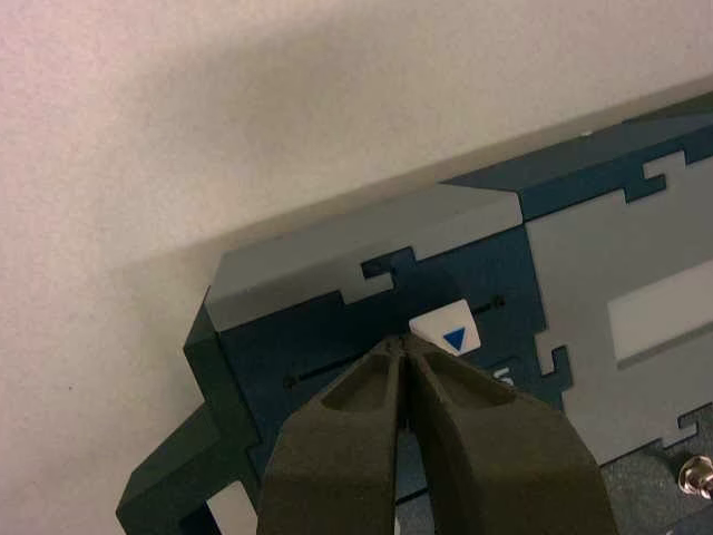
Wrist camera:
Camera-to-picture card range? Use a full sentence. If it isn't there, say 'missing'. missing
